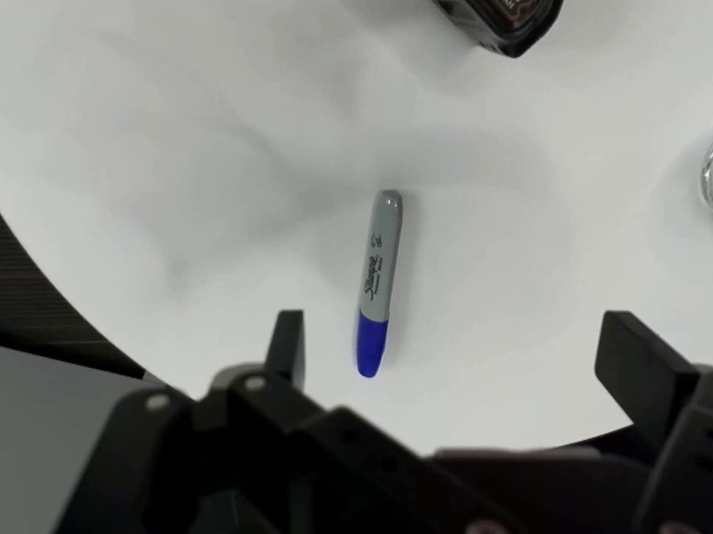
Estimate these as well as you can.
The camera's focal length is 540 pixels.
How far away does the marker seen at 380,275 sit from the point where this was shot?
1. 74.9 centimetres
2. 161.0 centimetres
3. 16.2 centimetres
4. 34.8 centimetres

4

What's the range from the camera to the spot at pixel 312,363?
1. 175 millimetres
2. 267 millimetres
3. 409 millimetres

3

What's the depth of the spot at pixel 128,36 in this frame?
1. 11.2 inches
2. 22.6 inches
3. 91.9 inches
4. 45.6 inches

1

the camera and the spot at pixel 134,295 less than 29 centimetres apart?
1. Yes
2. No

2

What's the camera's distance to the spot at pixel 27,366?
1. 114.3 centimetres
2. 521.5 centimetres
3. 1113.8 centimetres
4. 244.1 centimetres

1

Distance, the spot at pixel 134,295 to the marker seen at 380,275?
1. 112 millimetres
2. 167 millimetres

2

